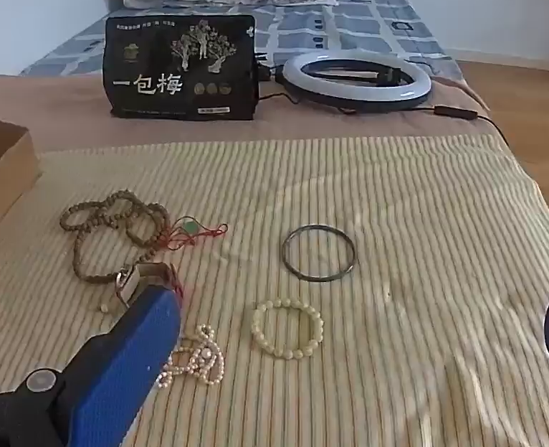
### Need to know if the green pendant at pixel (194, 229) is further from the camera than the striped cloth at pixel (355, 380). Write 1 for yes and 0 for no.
1

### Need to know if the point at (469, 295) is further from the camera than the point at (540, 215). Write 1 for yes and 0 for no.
0

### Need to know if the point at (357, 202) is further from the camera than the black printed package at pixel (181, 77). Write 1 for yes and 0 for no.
0

